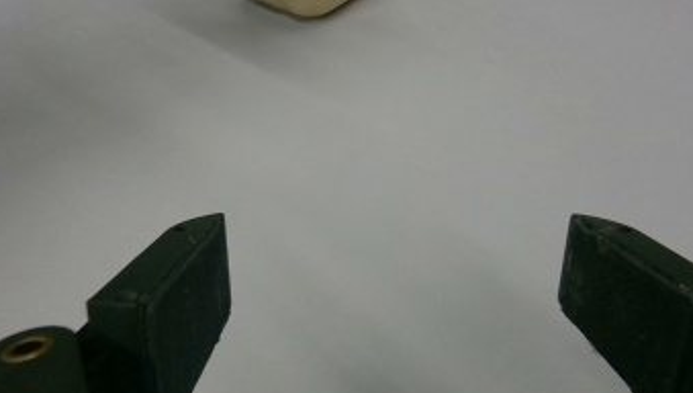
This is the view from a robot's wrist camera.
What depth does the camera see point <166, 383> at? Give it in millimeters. 67 millimeters
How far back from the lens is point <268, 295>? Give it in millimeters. 173 millimeters
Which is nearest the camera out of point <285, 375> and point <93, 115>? Point <285, 375>
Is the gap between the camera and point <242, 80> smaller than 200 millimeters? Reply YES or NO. NO
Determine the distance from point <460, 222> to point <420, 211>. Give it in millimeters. 18 millimeters
